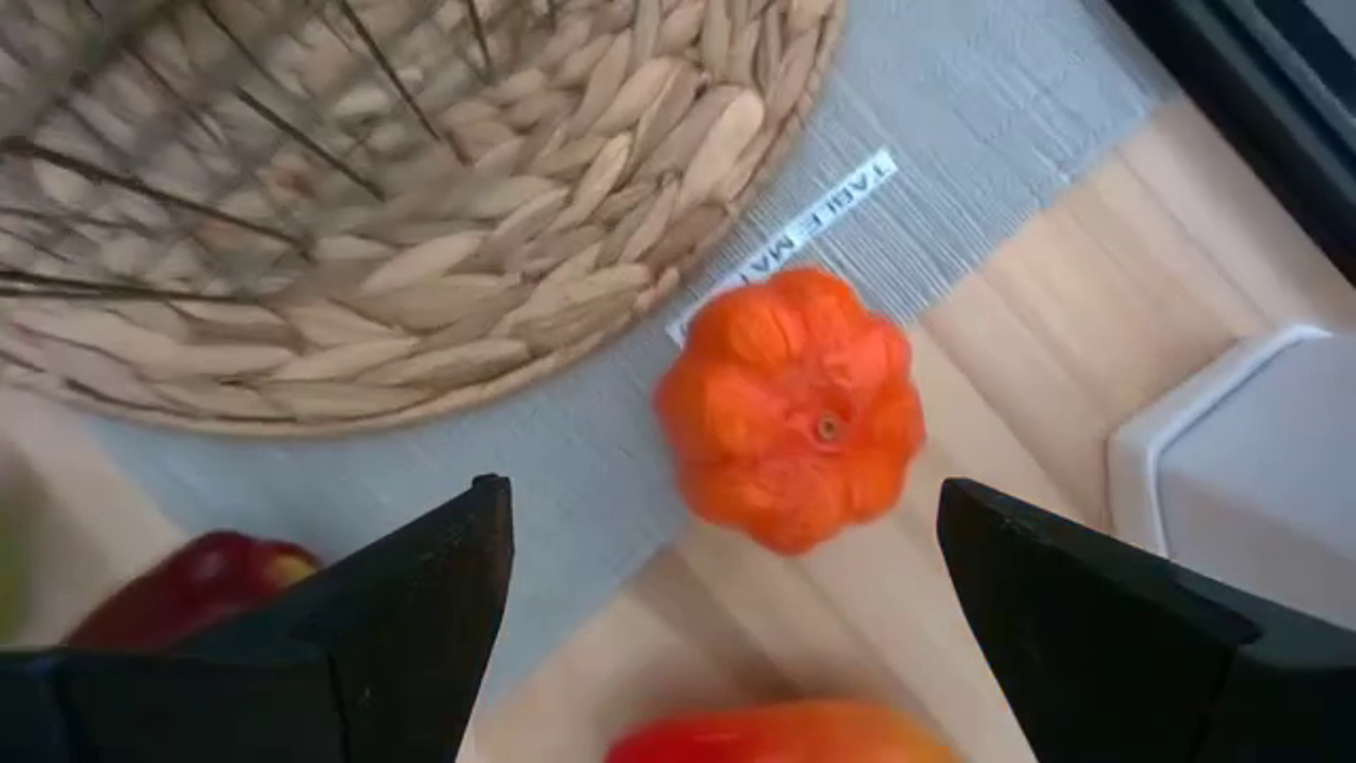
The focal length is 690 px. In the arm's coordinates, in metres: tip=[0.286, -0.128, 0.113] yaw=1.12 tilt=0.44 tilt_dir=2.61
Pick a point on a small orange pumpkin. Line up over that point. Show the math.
Small orange pumpkin: pixel (789, 407)
Spot straight below the gripper: (699, 478)
Offset right in the image ≈ 0.022 m
Offset up in the image ≈ 0.018 m
Image right, in the arm's axes = (cos(yaw), sin(yaw)) = (cos(1.12), sin(1.12)) = (0.436, 0.900)
Image up, in the arm's axes = (-sin(yaw), cos(yaw)) = (-0.900, 0.436)
Move = offset right * image right + offset up * image up = 0.022 * (0.436, 0.900) + 0.018 * (-0.900, 0.436) = (-0.007, 0.028) m
New position = tip + move = (0.286, -0.128) + (-0.007, 0.028) = (0.279, -0.100) m
Distance to move = sqrt((-0.007)^2 + 0.028^2) = 0.029 m
Lined up to begin with (within 0.02 m)? 0.029 >= 0.02, so no
